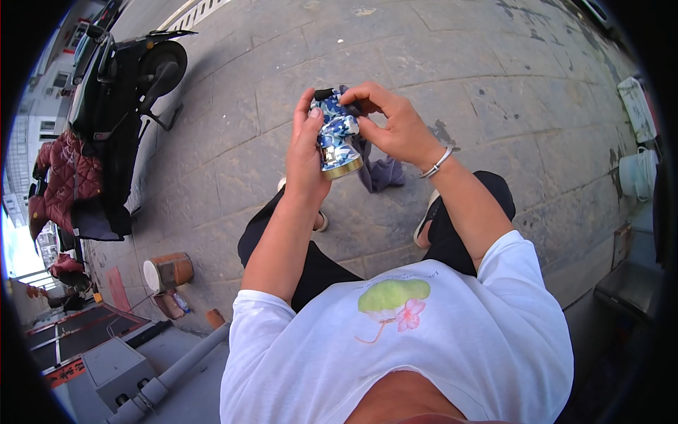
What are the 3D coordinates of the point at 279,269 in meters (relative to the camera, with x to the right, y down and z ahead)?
(-0.084, 0.083, 0.303)

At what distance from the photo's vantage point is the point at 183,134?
97.3 cm

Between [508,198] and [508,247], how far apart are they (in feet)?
0.50

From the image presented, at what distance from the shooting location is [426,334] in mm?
203

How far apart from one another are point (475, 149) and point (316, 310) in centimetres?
78.5

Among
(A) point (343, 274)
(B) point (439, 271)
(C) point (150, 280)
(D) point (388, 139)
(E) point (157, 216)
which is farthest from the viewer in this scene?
(E) point (157, 216)

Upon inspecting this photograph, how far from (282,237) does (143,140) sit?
170.2cm

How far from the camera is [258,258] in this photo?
30.2 cm

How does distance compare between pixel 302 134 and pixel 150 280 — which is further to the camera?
pixel 150 280

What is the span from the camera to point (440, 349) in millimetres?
171

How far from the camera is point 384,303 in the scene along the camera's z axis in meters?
0.28

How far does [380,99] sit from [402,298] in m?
0.25

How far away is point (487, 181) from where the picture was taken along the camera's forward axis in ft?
1.12

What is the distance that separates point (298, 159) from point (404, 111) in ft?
0.43

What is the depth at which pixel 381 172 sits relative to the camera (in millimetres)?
717

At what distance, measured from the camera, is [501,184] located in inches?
13.12

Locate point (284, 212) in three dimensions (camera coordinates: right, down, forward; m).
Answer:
(-0.067, -0.001, 0.270)

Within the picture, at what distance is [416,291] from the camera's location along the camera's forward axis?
27.5cm

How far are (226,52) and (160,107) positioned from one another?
637 mm

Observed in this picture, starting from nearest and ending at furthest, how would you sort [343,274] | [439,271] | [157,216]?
[439,271] → [343,274] → [157,216]

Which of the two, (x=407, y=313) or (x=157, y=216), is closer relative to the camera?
(x=407, y=313)

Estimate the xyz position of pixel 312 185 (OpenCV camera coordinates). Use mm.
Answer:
(-29, -32, 256)
